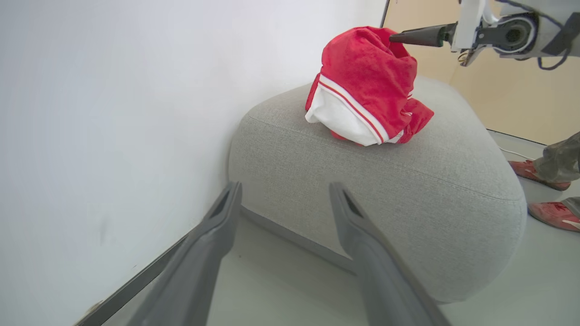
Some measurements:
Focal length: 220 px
What's the camera's distance to the large grey fabric sofa @ (408, 190)? Use centimetres.
=> 34.6 cm
what is distance of the spot at pixel (480, 232) to the camera
Use centimetres.
=> 31.7 cm
the depth at the spot at pixel (246, 82)? Use centimetres.
=> 52.5 cm
From the camera, how far is the spot at pixel (186, 165)? Use centimetres.
=> 45.5 cm
Please compute the straight-line distance between the spot at pixel (525, 252) and the large grey fabric sofa @ (408, 190). Use centimetres.
=> 65.3 cm
Would the spot at pixel (276, 269) be farther from the viewpoint than the spot at pixel (121, 245)?
=> Yep
Report the depth value at the spot at pixel (239, 164). Use centimetres.
=> 48.9 cm
What depth does the camera see the spot at pixel (525, 252) at? Use centimetres.
=> 63.6 cm
